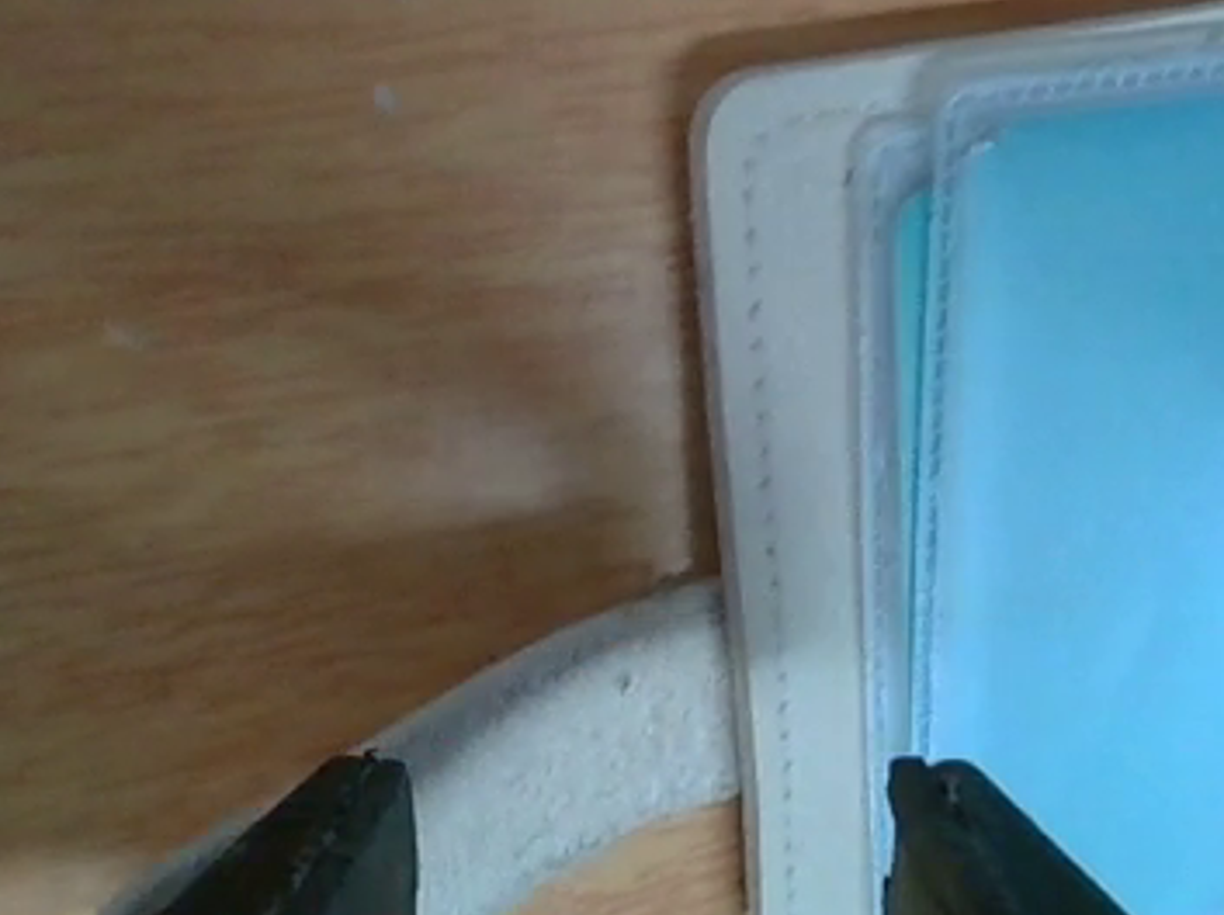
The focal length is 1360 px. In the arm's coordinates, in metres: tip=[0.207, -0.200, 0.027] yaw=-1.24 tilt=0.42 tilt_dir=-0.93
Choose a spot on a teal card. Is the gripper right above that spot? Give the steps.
Teal card: pixel (1139, 538)
Spot straight below the gripper: (575, 718)
Gap right in the picture ≈ 0.052 m
Gap up in the picture ≈ 0.009 m
Picture right, in the arm's axes = (cos(yaw), sin(yaw)) = (cos(-1.24), sin(-1.24)) = (0.325, -0.946)
Picture up, in the arm's axes = (-sin(yaw), cos(yaw)) = (0.946, 0.325)
Move = gap right × picture right + gap up × picture up = 0.052 × (0.325, -0.946) + 0.009 × (0.946, 0.325) = (0.025, -0.046) m
Goal = tip + move = (0.207, -0.200) + (0.025, -0.046) = (0.232, -0.246) m
Distance to move = √(0.025² + (-0.046)²) = 0.052 m
Lined up (within 0.02 m)? 0.052 ≥ 0.02, so no
